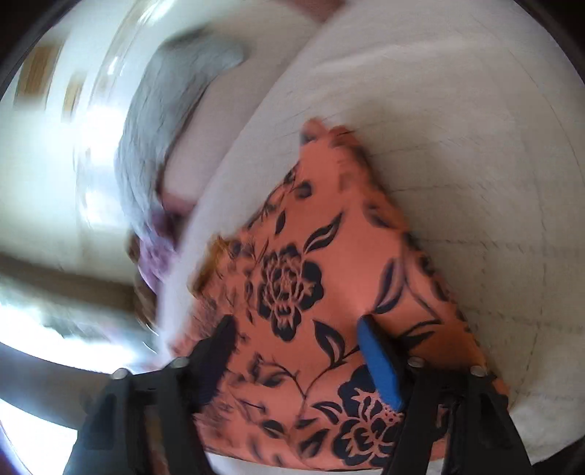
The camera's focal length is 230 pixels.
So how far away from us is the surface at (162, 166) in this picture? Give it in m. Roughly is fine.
About 0.51 meters.
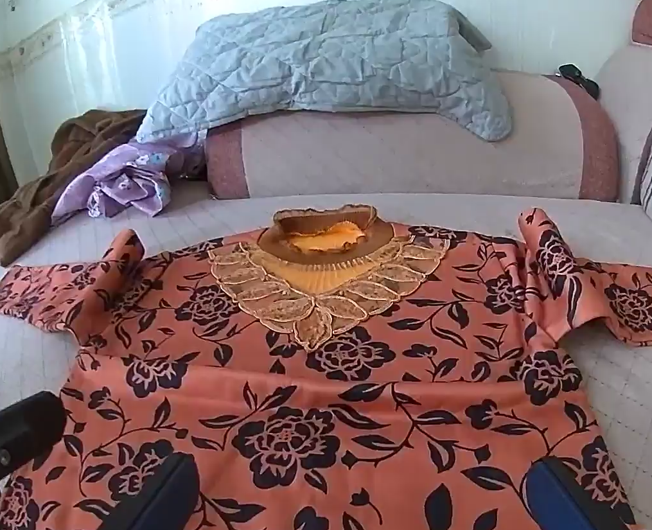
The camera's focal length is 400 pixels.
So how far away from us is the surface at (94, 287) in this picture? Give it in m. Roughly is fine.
About 0.39 meters.
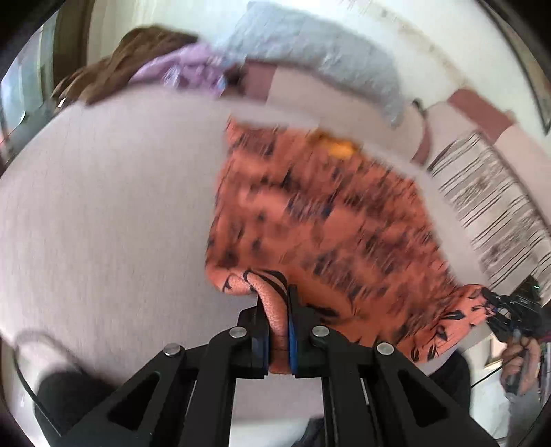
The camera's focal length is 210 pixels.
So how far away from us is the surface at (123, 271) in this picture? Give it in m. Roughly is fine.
About 0.17 meters.
